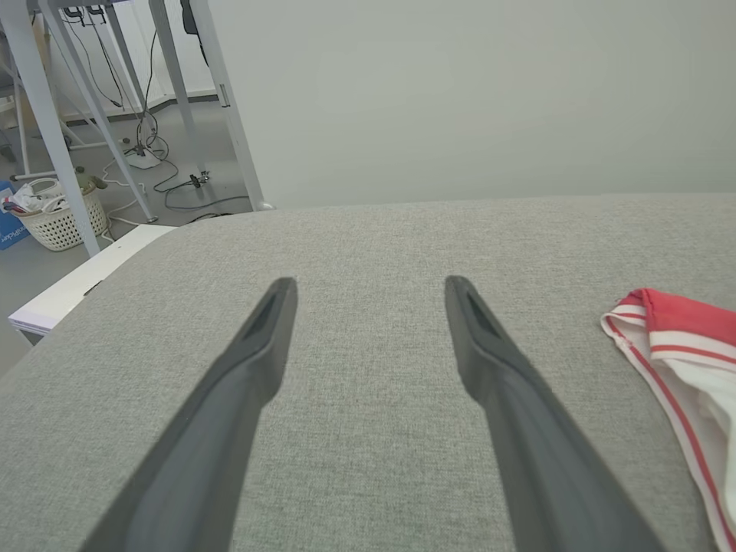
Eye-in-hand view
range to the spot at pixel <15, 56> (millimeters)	716
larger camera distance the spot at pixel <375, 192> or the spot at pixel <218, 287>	spot at pixel <375, 192>
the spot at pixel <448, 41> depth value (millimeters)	490
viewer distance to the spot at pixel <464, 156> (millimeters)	587
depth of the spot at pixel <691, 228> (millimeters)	305
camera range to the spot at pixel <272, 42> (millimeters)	524
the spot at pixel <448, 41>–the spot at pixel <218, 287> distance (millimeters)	438
